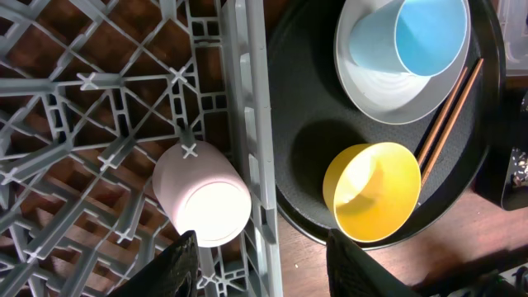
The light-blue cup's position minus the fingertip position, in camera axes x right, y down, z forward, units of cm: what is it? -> (14.4, -14.5, 17.0)
